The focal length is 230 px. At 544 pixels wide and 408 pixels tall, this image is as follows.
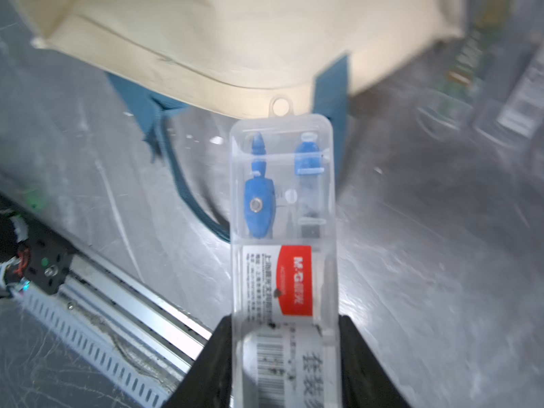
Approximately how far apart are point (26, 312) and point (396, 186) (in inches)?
20.38

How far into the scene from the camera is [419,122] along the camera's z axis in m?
0.20

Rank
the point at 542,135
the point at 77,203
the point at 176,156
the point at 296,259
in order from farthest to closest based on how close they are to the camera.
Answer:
the point at 77,203, the point at 176,156, the point at 542,135, the point at 296,259

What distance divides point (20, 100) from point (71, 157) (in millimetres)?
125

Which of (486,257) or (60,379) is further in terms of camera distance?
(60,379)

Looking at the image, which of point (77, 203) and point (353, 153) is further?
point (77, 203)

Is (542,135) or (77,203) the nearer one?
(542,135)

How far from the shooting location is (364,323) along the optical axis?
0.738 feet

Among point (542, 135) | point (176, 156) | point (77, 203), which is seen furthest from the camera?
point (77, 203)

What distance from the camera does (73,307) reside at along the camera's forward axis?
0.32 metres

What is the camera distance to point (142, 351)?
11.58 inches

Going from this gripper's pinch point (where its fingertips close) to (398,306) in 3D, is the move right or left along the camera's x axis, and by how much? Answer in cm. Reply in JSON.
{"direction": "right", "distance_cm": 11.7}

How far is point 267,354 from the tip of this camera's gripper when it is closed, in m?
0.02

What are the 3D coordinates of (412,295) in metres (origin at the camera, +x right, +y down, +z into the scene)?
(0.133, 0.081, 0.213)

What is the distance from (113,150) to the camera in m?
0.30

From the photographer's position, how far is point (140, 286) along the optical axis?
0.967 feet

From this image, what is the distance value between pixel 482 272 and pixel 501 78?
15.6 cm

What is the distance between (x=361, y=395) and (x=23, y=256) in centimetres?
45.1

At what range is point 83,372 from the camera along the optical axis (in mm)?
322

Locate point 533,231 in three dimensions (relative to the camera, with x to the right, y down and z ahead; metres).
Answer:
(0.221, 0.022, 0.186)

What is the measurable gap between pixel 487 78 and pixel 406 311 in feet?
0.67

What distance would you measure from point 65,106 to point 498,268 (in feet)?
1.73

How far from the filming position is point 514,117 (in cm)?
18.1

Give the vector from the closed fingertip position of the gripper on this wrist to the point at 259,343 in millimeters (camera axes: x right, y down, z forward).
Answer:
(-8, -4, -17)

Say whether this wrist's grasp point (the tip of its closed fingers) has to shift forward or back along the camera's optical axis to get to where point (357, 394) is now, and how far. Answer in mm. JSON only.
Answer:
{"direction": "back", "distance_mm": 29}

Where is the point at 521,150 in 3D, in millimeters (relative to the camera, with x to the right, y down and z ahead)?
(210, -42, 184)

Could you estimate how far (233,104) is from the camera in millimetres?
238
